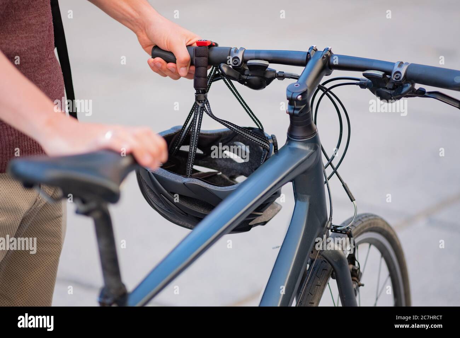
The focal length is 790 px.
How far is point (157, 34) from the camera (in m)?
1.529
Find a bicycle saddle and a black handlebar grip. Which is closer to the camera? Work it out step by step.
Bicycle saddle: at (76, 173), depth ≈ 96.8 cm
Black handlebar grip: at (212, 56), depth ≈ 146.1 cm
Comparison: 96.8 < 146.1
Closer: bicycle saddle
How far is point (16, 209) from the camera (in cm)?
137.5
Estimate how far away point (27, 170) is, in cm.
96.1
